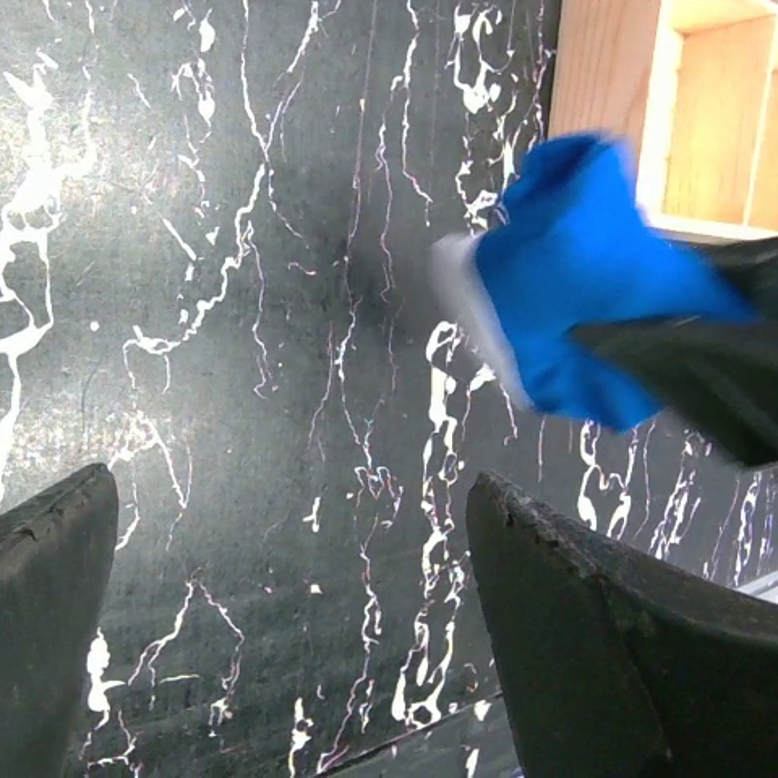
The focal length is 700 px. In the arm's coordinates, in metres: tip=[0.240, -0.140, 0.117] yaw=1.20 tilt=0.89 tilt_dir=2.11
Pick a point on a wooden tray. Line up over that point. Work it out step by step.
Wooden tray: pixel (597, 81)
Where the gripper would land: (99, 394)
Error right in the image ≈ 0.231 m
Error up in the image ≈ 0.122 m
Image right, in the arm's axes = (cos(yaw), sin(yaw)) = (cos(1.20), sin(1.20)) = (0.362, 0.932)
Image up, in the arm's axes = (-sin(yaw), cos(yaw)) = (-0.932, 0.362)
Move = error right * image right + error up * image up = 0.231 * (0.362, 0.932) + 0.122 * (-0.932, 0.362) = (-0.030, 0.259) m
Target = tip + move = (0.240, -0.140) + (-0.030, 0.259) = (0.210, 0.119) m
Distance to move = sqrt((-0.030)^2 + 0.259^2) = 0.261 m
Lined up to begin with (within 0.02 m)? 0.261 >= 0.02, so no
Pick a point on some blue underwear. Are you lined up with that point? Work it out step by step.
Blue underwear: pixel (572, 276)
Where the gripper would land: (99, 394)
Error right in the image ≈ 0.116 m
Error up in the image ≈ 0.040 m
Image right, in the arm's axes = (cos(yaw), sin(yaw)) = (cos(1.20), sin(1.20)) = (0.362, 0.932)
Image up, in the arm's axes = (-sin(yaw), cos(yaw)) = (-0.932, 0.362)
Move = error right * image right + error up * image up = 0.116 * (0.362, 0.932) + 0.040 * (-0.932, 0.362) = (0.005, 0.123) m
Target = tip + move = (0.240, -0.140) + (0.005, 0.123) = (0.245, -0.017) m
Distance to move = sqrt(0.005^2 + 0.123^2) = 0.123 m
Lined up (within 0.02 m)? 0.123 >= 0.02, so no
